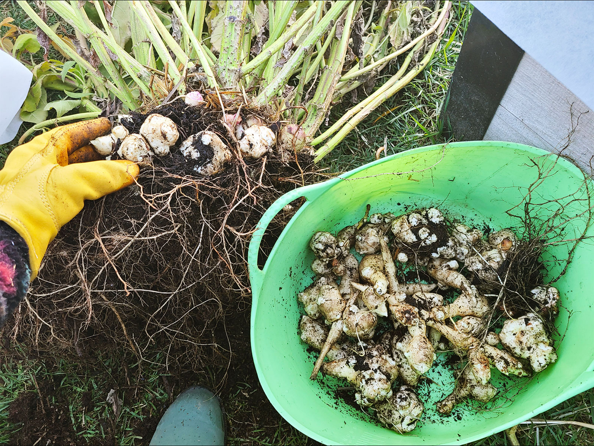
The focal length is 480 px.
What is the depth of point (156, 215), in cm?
53.3
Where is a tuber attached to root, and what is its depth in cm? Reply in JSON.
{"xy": [417, 333], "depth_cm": 55.1}
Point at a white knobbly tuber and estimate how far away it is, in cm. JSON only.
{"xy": [528, 341], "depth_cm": 54.7}
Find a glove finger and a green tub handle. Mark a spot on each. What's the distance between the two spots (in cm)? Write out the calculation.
Glove finger: at (98, 177), depth ≈ 50.8 cm
Green tub handle: at (268, 219), depth ≈ 51.4 cm
Difference in the image plane ≈ 18.4 cm
Depth difference = 51.4 − 50.8 = 0.6 cm
Straight-line distance = √(difference in the image plane² + depth difference²) = √(18.4² + 0.6²) = 18.4 cm
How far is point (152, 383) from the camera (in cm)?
63.5
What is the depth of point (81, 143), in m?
0.54
